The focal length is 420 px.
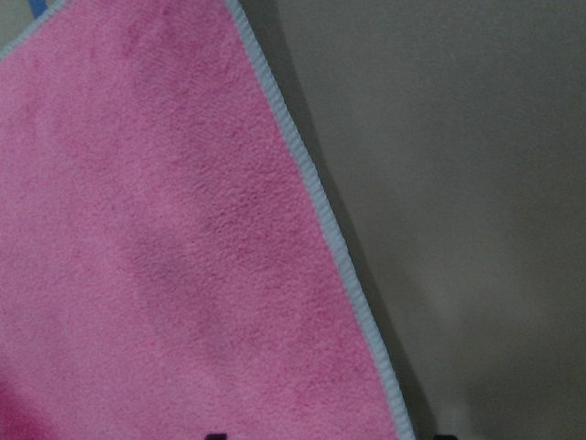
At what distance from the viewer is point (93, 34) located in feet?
0.620

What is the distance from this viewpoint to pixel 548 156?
0.131 metres

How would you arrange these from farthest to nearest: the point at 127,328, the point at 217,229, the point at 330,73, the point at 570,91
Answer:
1. the point at 127,328
2. the point at 217,229
3. the point at 330,73
4. the point at 570,91

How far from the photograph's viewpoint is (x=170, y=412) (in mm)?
198

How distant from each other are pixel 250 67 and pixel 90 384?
17.8 cm

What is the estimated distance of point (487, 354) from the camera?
14.5cm

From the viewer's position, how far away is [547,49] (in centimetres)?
12.7

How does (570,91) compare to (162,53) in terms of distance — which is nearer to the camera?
(570,91)

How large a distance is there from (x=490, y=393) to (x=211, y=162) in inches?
5.35

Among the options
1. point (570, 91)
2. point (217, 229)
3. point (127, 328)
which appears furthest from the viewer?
point (127, 328)

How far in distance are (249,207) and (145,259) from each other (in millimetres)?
59

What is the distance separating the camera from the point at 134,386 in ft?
0.672

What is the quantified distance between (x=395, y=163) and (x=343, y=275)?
4.5 centimetres

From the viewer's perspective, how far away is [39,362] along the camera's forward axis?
0.233m

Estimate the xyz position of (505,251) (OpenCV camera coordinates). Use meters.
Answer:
(0.070, 0.011, 0.139)

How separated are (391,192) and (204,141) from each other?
0.260 feet

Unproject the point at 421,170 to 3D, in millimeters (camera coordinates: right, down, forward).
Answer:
(44, -16, 146)

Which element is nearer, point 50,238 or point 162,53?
point 162,53

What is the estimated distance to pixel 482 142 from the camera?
137 millimetres

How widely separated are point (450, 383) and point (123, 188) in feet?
0.521

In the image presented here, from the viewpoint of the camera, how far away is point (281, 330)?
0.171 meters

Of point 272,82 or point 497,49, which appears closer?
point 497,49

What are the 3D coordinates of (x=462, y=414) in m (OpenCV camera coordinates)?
(0.061, 0.071, 0.152)
